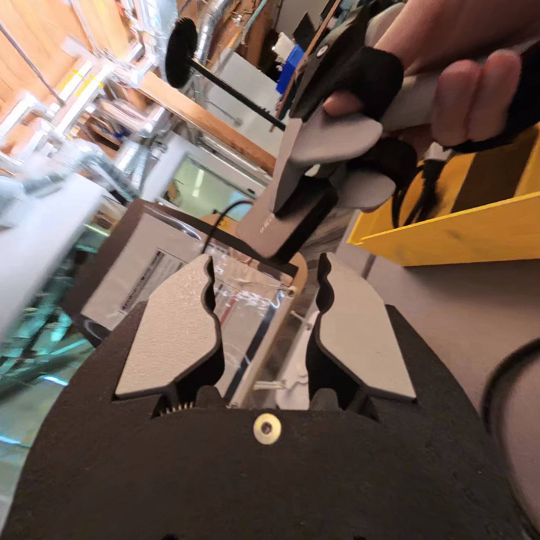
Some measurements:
When the yellow bin near <456, 233> and the table near <438, 306> are compared by camera distance, the farther is the table.
The black switch near <285, 223> has a depth from the camera of 13.8 cm.
The camera sees the surface at <208, 8> at a depth of 314.0 cm.
